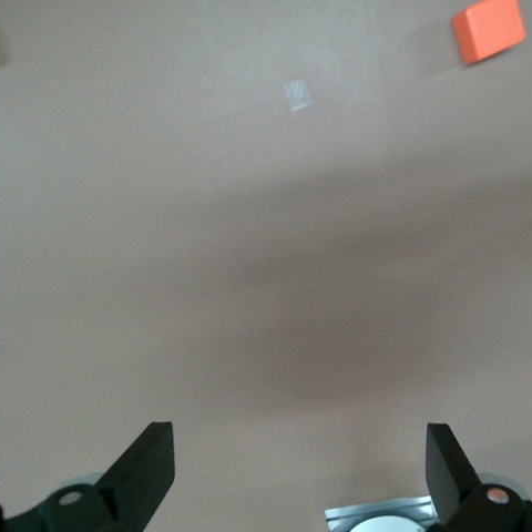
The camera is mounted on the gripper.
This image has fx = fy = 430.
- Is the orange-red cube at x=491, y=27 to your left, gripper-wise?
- No.
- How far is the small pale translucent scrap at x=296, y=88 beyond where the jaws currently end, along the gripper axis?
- 34.0 cm.
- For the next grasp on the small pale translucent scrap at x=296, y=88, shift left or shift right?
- Left.
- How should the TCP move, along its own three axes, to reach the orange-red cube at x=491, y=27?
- Right: 17.2 cm, up: 28.0 cm, forward: 28.4 cm.
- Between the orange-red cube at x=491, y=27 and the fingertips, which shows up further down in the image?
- The fingertips.
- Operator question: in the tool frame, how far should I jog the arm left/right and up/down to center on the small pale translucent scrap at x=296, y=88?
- Left: 2.6 cm, up: 23.9 cm.
